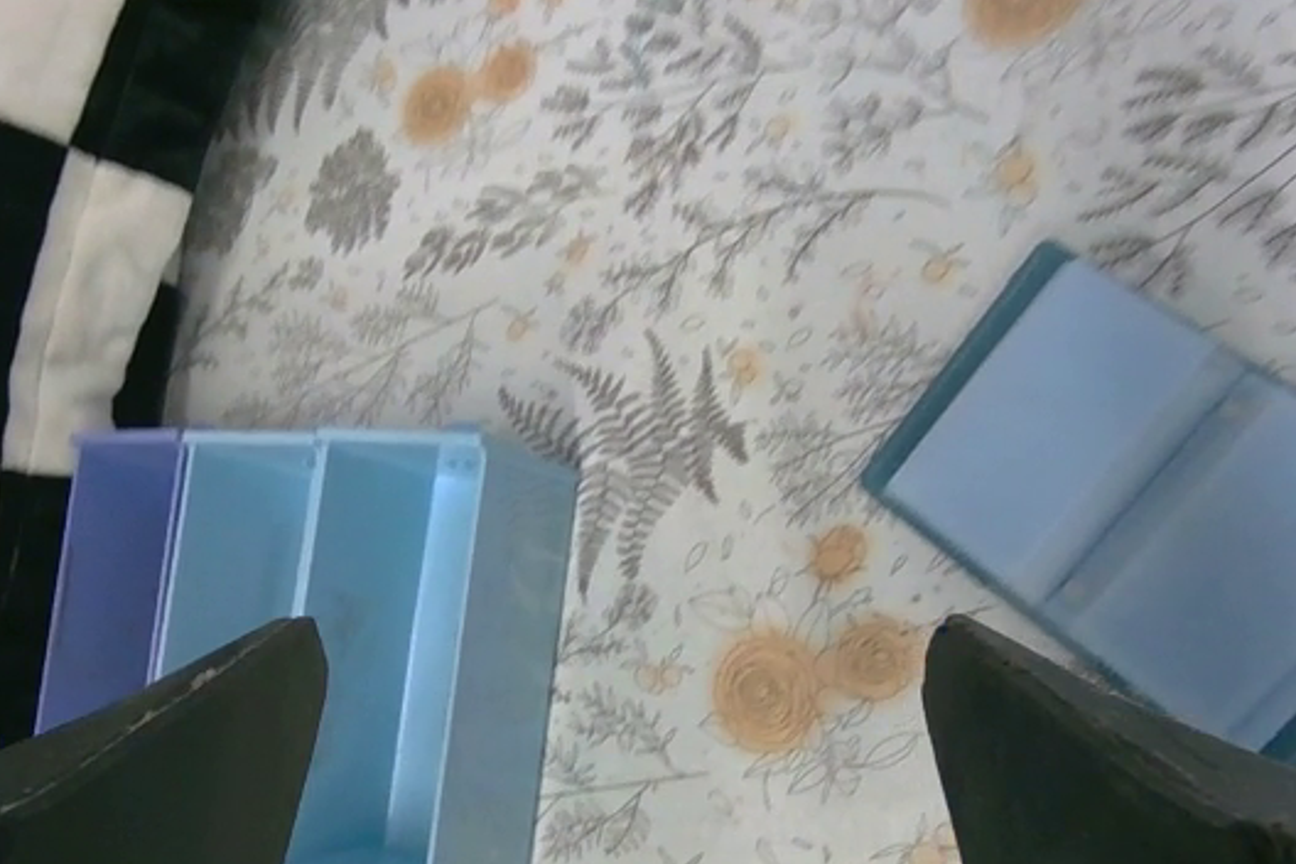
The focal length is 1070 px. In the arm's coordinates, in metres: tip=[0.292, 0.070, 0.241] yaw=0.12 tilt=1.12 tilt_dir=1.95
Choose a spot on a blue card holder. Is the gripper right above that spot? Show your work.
Blue card holder: pixel (1223, 541)
Spot straight below the gripper: (958, 679)
Gap right in the image ≈ 0.081 m
Gap up in the image ≈ 0.040 m
Image right, in the arm's axes = (cos(yaw), sin(yaw)) = (cos(0.12), sin(0.12)) = (0.993, 0.120)
Image up, in the arm's axes = (-sin(yaw), cos(yaw)) = (-0.120, 0.993)
Move = gap right · image right + gap up · image up = 0.081 · (0.993, 0.120) + 0.040 · (-0.120, 0.993) = (0.076, 0.049) m
Target = tip + move = (0.292, 0.070) + (0.076, 0.049) = (0.368, 0.119) m
Length of the move = √(0.076² + 0.049²) = 0.090 m
Lined up (within 0.02 m)? 0.090 ≥ 0.02, so no
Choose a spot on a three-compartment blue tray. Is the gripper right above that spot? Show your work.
Three-compartment blue tray: pixel (386, 533)
Spot straight below the gripper: (958, 679)
Gap right in the image ≈ -0.217 m
Gap up in the image ≈ 0.062 m
Image right, in the arm's axes = (cos(yaw), sin(yaw)) = (cos(0.12), sin(0.12)) = (0.993, 0.120)
Image up, in the arm's axes = (-sin(yaw), cos(yaw)) = (-0.120, 0.993)
Move = gap right · image right + gap up · image up = -0.217 · (0.993, 0.120) + 0.062 · (-0.120, 0.993) = (-0.223, 0.036) m
Target = tip + move = (0.292, 0.070) + (-0.223, 0.036) = (0.069, 0.106) m
Length of the move = √((-0.223)² + 0.036²) = 0.226 m
Lined up (within 0.02 m)? 0.226 ≥ 0.02, so no
